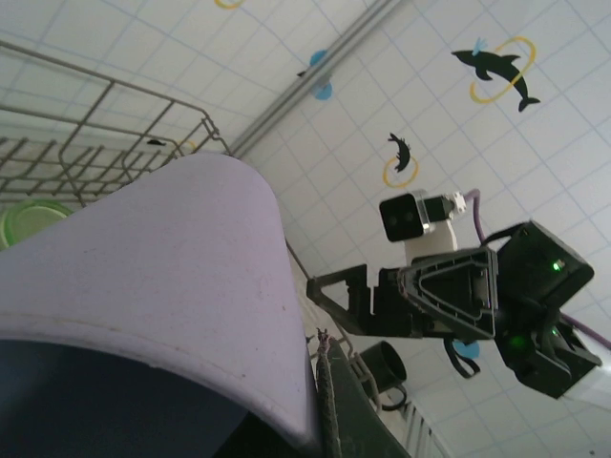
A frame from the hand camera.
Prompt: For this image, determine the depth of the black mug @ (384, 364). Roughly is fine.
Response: 66 cm

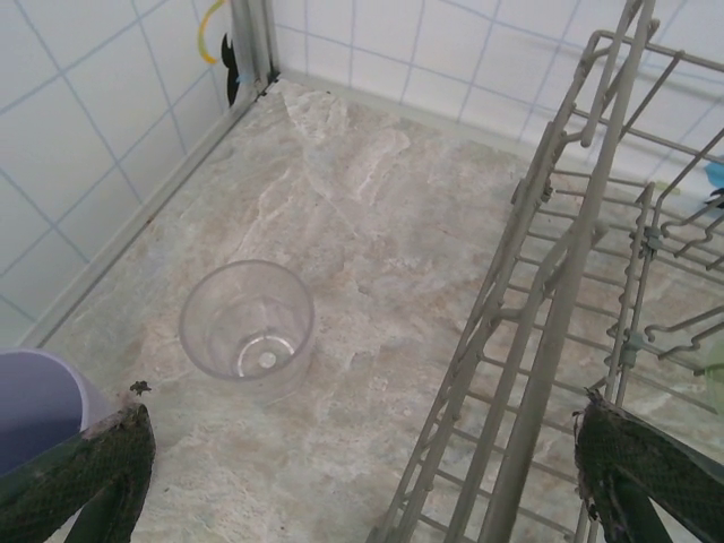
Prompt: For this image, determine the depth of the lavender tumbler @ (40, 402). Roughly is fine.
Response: 26 cm

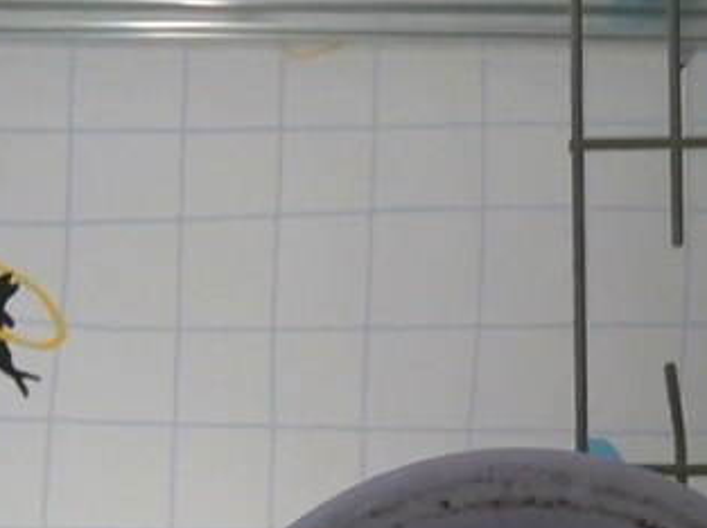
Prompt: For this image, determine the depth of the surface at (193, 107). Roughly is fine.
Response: 75 cm

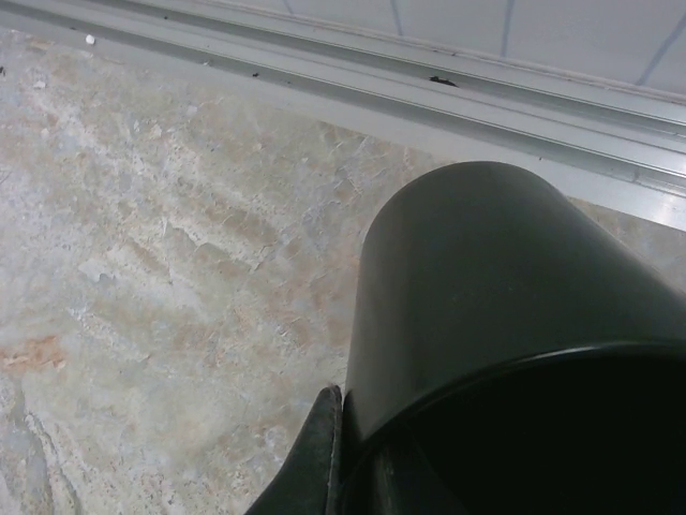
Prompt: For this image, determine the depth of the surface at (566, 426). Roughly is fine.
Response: 12 cm

